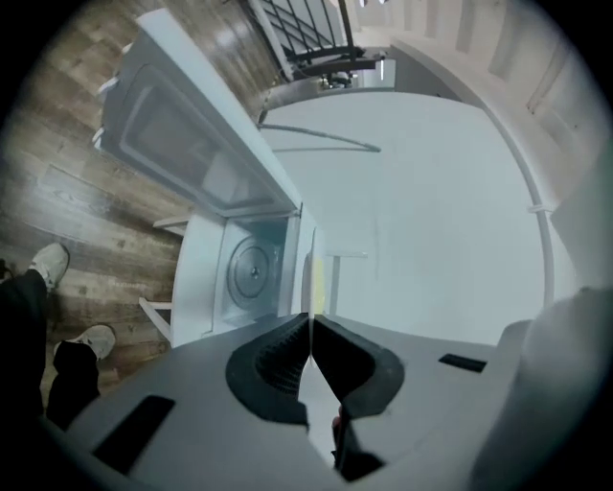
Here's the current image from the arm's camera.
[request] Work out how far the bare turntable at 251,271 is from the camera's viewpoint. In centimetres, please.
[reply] 44.4 cm.
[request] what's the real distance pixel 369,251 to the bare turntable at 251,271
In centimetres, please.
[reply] 44.5 cm.
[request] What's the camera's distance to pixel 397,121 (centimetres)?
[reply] 64.1 cm.
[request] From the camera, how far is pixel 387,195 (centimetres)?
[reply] 58.0 cm.
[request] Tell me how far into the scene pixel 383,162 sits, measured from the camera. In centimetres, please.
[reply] 61.4 cm.
